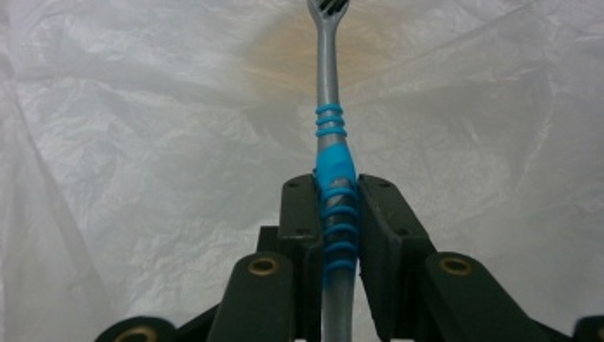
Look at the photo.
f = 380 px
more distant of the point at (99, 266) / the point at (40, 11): The point at (40, 11).
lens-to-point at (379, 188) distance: 9.0 centimetres.
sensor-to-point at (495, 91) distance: 24.0 centimetres.
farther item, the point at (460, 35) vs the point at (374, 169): The point at (460, 35).
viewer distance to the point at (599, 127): 22.6 centimetres.
